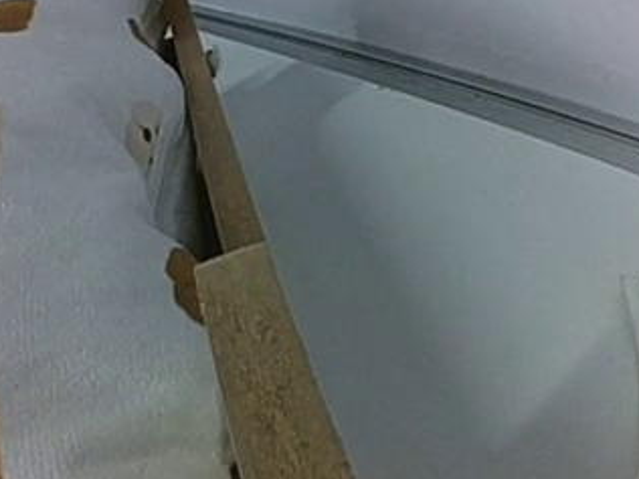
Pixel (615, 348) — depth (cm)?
Approximately 24.2 centimetres.
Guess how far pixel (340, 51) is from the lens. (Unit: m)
Approximately 0.511 metres.
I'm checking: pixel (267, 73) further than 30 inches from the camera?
No.
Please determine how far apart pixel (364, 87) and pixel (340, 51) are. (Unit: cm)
Approximately 9.1 centimetres.
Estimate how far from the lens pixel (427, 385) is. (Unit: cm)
Approximately 26.0 centimetres.
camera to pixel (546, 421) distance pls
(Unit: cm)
Approximately 23.2 centimetres.
